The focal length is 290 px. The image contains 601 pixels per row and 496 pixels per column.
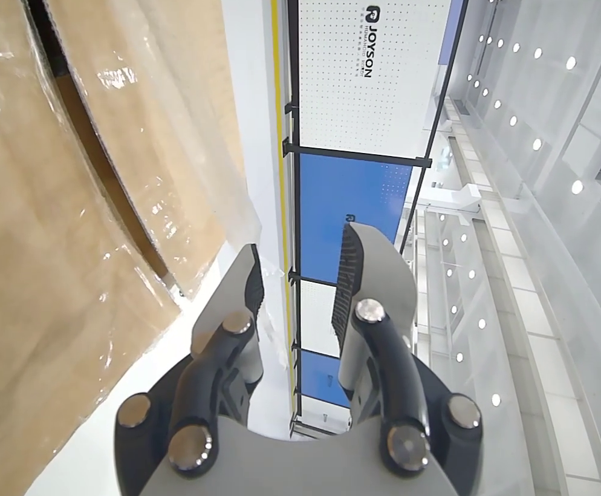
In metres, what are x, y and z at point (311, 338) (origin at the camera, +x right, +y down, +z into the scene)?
(0.112, 1.188, 3.800)

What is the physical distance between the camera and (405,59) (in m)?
1.823

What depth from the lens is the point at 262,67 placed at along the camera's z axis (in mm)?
1801

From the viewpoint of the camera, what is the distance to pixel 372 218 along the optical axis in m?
2.597

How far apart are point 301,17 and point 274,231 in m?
1.587

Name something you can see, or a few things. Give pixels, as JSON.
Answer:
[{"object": "box", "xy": [13, 187]}]

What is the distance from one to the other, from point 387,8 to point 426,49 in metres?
0.350

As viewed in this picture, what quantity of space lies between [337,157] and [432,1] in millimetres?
1188

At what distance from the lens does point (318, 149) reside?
237.9 centimetres

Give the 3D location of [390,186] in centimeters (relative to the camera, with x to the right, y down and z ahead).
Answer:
(72.6, -47.0, 237.8)

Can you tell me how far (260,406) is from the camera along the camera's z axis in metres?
3.053

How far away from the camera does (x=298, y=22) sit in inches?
74.14

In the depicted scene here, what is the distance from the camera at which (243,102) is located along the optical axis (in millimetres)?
1692

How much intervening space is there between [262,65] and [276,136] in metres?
0.515

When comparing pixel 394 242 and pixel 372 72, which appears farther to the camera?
pixel 394 242

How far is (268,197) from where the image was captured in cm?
228.9
